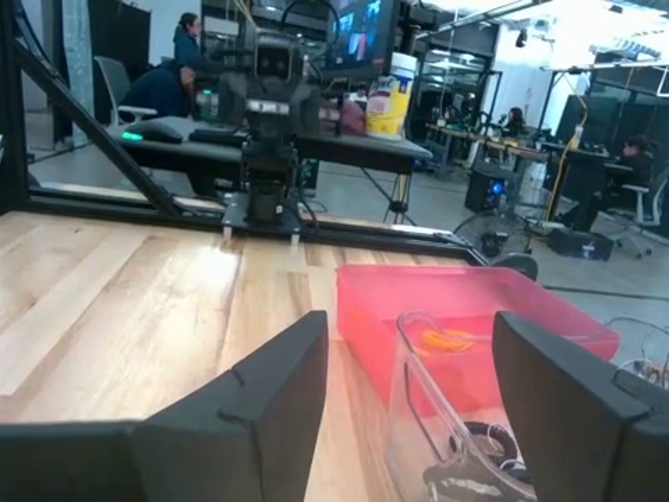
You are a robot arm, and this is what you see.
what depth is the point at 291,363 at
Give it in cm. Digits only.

7.6

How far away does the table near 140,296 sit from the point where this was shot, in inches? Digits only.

20.2

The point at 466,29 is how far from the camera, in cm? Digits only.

507.7

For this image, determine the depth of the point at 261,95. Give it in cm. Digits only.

56.1

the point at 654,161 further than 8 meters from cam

No.

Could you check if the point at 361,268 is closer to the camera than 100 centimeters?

Yes.

